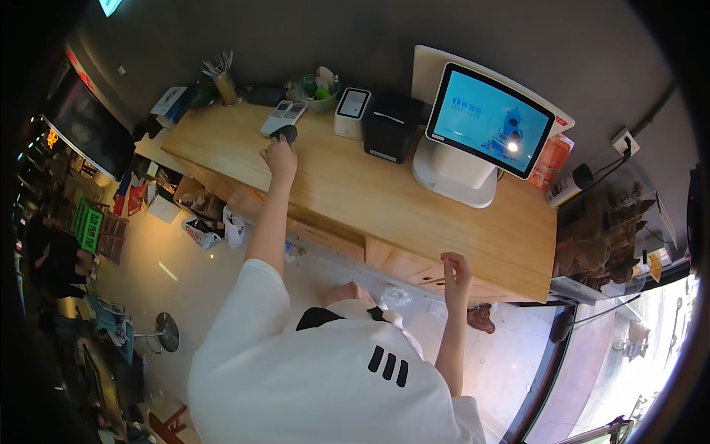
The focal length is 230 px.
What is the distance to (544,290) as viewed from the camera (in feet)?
1.634

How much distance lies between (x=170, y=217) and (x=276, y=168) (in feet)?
6.796

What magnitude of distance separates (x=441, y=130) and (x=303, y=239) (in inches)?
40.90

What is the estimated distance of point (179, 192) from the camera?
55.24 inches

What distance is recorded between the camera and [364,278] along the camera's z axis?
1.446 m

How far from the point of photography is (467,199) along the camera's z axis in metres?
0.569

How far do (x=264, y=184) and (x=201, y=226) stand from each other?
4.469 ft

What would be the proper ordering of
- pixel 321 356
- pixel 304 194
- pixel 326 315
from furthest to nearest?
pixel 304 194, pixel 326 315, pixel 321 356

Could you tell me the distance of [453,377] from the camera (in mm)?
355

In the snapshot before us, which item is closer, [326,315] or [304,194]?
[326,315]

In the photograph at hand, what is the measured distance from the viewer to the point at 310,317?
20.42 inches

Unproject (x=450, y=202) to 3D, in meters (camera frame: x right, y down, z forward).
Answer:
(0.244, -0.049, 0.572)

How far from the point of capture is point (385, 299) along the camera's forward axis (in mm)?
1409

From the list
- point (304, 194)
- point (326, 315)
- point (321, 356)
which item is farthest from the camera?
point (304, 194)

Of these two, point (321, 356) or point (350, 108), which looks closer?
point (321, 356)

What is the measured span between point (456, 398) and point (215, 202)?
176.2 centimetres

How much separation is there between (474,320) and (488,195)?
3.990 feet

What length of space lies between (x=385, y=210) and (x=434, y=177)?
6.26 inches

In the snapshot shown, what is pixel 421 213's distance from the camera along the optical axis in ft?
1.879

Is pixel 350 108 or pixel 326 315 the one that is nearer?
pixel 326 315

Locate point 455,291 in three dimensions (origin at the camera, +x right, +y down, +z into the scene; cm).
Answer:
(18.3, 13.5, 39.2)

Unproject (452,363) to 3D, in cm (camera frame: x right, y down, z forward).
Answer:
(18.9, 28.9, 36.5)

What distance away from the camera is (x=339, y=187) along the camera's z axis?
0.607 metres
